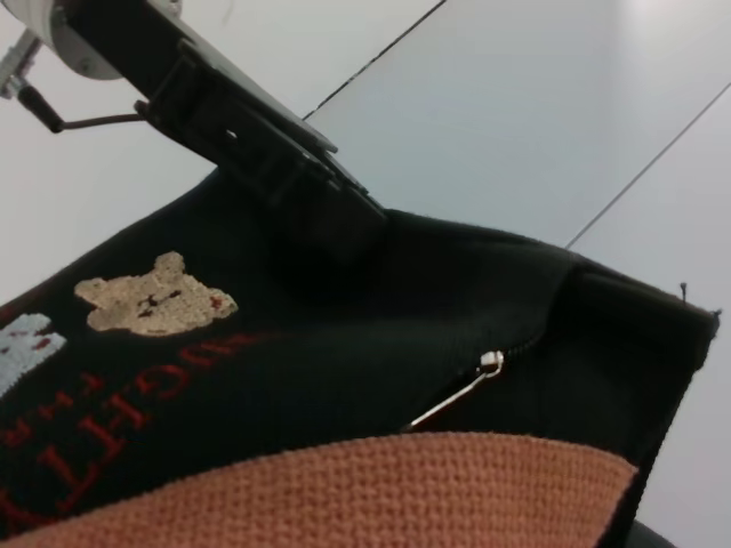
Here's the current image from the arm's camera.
distance from camera to the point at <5, 139>? Answer in a sentence. -> The depth of the point at <5, 139> is 67.3 centimeters.
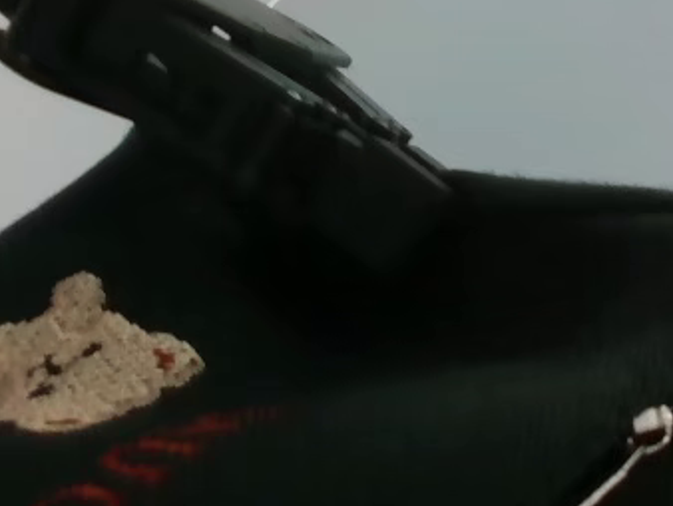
distance from camera to the point at <427, 114>? Answer in a sentence. -> The depth of the point at <427, 114> is 74.8 centimeters.
